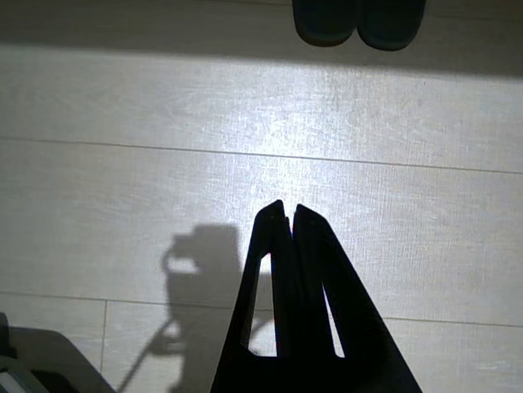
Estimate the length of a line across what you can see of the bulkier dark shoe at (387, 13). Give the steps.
Actual span ≈ 7.8 cm
Edges: (361, 11), (422, 17)
Span in pixels = √((422 - 361)² + (17 - 11)²) = 61 px
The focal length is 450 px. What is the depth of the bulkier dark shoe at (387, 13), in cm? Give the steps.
Depth = focal length · actual span / span in pixels = 450 · 7.8 / 61 = 57.5 cm
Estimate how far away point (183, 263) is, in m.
0.567
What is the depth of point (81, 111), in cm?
57.0
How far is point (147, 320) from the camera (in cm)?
56.6
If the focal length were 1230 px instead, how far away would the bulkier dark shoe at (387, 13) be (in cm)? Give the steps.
Depth = focal length · actual span / span in pixels = 1230 · 7.8 / 61 = 157.3 cm
